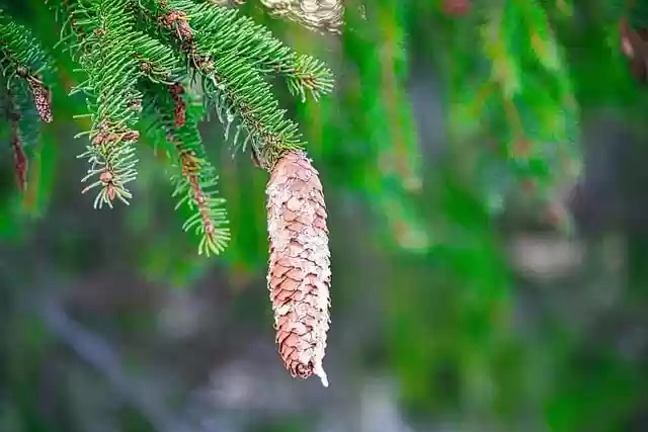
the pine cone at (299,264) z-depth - 59.5 centimeters
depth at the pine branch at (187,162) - 66.9 centimeters
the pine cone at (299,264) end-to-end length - 12.6 centimeters
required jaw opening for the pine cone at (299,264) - 3.3 centimeters
